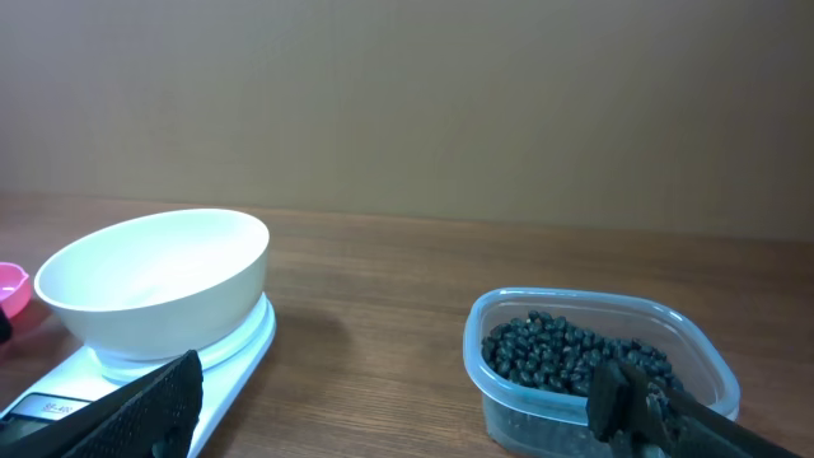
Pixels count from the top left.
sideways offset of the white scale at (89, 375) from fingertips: Left 24 centimetres.
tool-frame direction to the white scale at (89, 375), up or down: Down.
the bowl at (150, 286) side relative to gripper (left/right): Left.
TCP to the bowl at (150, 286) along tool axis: 26 centimetres.
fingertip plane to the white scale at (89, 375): 17 centimetres.
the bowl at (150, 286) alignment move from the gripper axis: Left 24 centimetres; down 14 centimetres.
